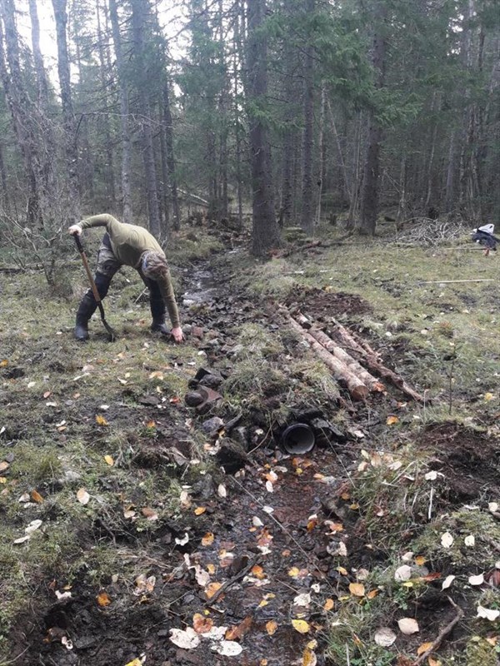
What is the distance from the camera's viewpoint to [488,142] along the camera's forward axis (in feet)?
66.8

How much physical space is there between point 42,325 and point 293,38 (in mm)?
10635

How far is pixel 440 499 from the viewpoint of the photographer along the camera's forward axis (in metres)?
3.09

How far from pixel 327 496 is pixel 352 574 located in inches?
34.3

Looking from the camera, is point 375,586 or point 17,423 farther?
point 17,423

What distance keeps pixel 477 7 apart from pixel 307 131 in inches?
428

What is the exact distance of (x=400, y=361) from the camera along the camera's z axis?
5.83 metres

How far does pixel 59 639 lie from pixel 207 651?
792 mm

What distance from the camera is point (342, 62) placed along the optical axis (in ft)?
37.3

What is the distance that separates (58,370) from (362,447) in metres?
3.35

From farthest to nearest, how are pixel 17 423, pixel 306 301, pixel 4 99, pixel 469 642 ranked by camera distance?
pixel 4 99, pixel 306 301, pixel 17 423, pixel 469 642

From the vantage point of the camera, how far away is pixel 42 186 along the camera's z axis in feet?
33.3

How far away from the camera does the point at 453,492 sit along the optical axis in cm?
312

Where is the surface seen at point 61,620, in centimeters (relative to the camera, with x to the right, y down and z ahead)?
(-104, 158, 267)

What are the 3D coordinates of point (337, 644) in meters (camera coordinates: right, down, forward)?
(0.44, 1.58, 2.46)

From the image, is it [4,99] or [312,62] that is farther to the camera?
[4,99]

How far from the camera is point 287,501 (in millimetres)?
3824

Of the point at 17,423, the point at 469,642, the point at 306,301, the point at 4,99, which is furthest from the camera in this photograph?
the point at 4,99

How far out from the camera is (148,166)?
14.0m

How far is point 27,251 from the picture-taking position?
948 cm

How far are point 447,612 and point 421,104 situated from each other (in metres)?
15.0

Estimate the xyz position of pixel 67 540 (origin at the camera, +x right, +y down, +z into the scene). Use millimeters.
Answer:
(-1138, 1299, 3035)

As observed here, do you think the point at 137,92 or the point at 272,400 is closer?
the point at 272,400
